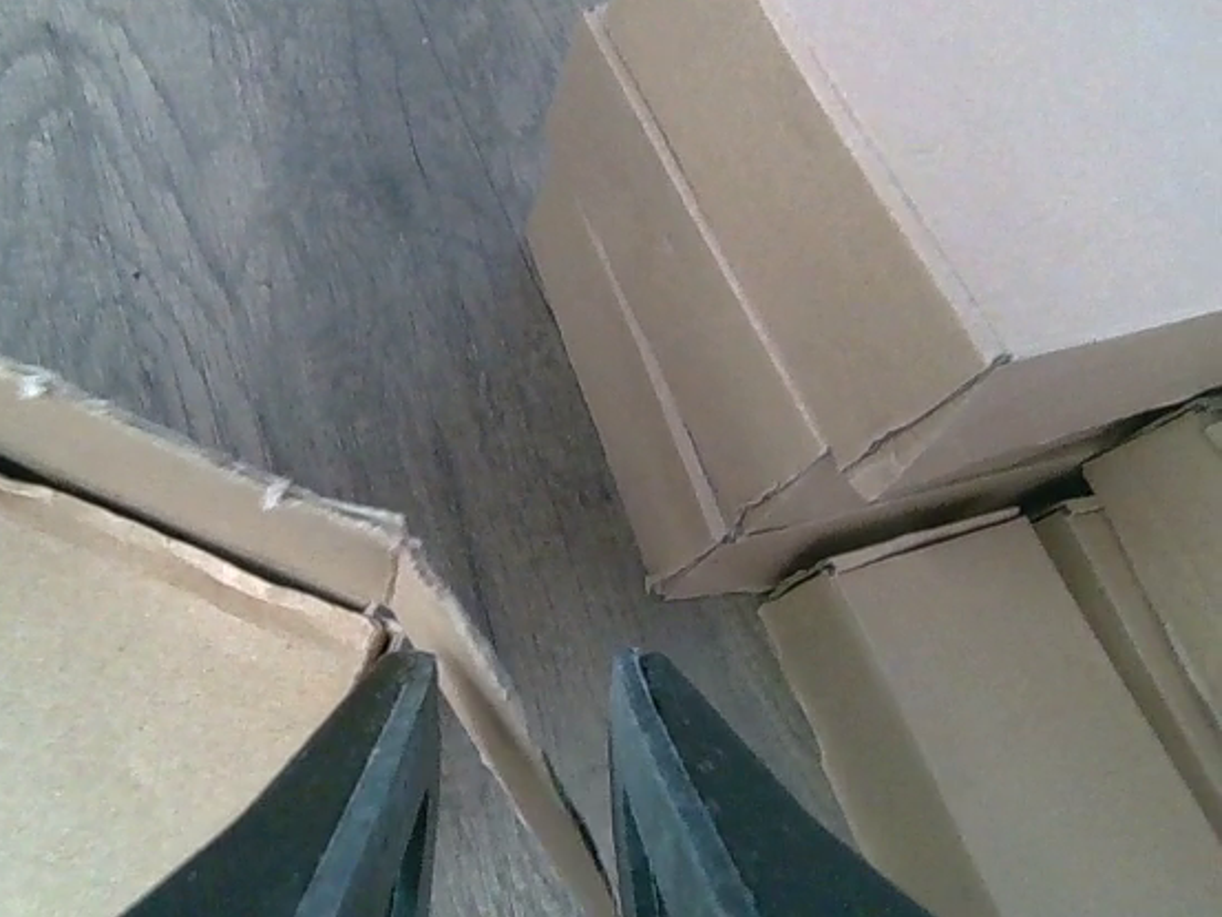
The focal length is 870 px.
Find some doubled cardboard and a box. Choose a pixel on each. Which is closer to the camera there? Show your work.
Doubled cardboard: pixel (1077, 533), depth ≈ 33.4 cm
Box: pixel (929, 82), depth ≈ 22.5 cm
Compare the depths: 22.5 < 33.4
Closer to the camera: box
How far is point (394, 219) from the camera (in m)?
0.405
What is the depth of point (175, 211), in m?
0.382
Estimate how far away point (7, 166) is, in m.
0.376
